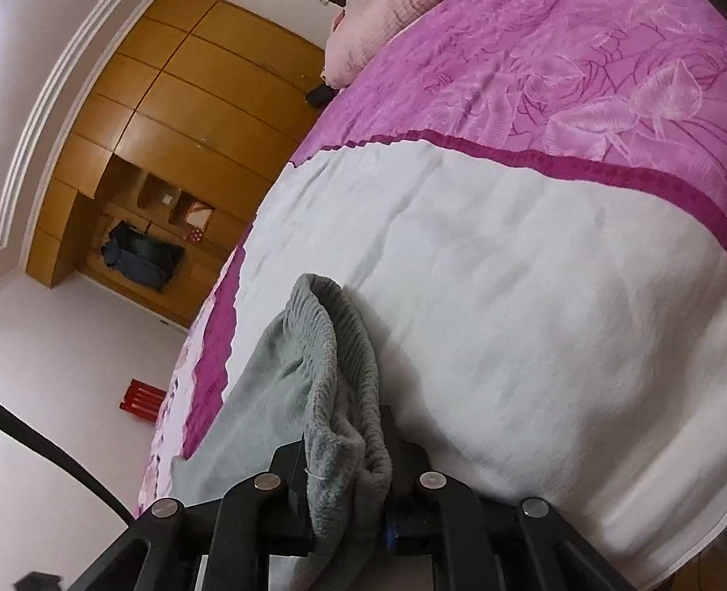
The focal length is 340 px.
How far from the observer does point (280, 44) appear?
2.19m

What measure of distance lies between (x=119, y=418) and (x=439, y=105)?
2610mm

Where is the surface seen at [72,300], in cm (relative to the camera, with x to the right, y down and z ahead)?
(-284.9, -4.5, 240.4)

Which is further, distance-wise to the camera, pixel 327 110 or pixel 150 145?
pixel 150 145

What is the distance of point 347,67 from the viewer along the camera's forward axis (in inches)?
42.09

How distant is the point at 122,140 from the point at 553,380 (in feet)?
10.48

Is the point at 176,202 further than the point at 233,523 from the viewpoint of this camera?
Yes

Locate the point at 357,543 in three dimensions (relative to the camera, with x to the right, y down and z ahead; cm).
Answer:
(-0.1, 6.8, 7.5)

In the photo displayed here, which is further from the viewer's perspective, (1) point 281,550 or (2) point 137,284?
(2) point 137,284

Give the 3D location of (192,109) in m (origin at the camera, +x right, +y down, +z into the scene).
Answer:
(-1.363, -1.565, 2.202)

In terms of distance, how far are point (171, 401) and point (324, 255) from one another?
0.77 metres

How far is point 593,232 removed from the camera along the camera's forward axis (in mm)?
78

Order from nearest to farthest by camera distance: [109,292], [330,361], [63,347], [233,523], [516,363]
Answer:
[233,523]
[516,363]
[330,361]
[63,347]
[109,292]

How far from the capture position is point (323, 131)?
733mm

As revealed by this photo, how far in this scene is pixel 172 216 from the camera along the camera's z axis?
9.346ft

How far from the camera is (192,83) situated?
2109 mm

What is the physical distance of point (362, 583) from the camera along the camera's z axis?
0.262 ft

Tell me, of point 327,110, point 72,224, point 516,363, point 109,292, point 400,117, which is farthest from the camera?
point 109,292

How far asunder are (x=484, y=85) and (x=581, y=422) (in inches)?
7.50

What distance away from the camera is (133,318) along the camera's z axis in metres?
2.92

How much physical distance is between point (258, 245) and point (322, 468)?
0.60m

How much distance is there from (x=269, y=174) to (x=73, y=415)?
7.839 feet

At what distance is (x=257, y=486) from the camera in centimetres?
7.0
